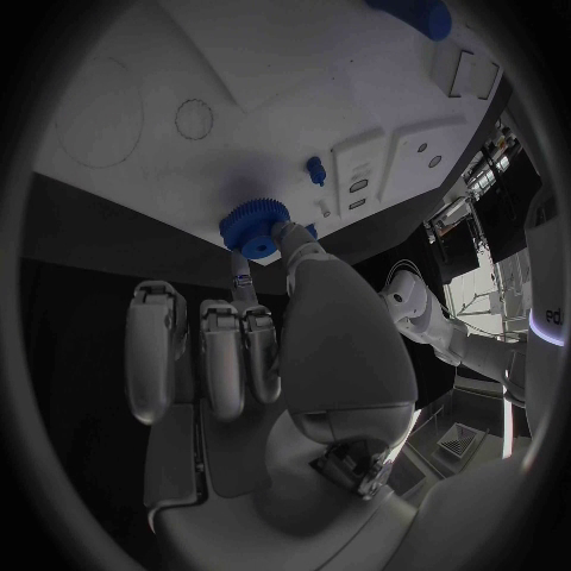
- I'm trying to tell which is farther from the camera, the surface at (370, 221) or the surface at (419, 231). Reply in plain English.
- Given the surface at (370, 221) and the surface at (419, 231), the farther one from the lens is the surface at (419, 231).
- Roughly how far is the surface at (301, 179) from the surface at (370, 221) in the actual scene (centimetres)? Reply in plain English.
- The distance from the surface at (301, 179) to the surface at (370, 221) is 21.0 centimetres.
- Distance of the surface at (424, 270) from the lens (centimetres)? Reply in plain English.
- The camera is separated from the surface at (424, 270) by 108.2 centimetres.
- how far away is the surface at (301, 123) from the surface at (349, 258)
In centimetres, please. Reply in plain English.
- Measured in 3D, the distance from the surface at (349, 258) to the surface at (301, 123) is 45.7 centimetres.
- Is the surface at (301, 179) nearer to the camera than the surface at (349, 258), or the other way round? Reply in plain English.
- Looking at the surface at (349, 258) and the surface at (301, 179), what sits nearer the lens is the surface at (301, 179).
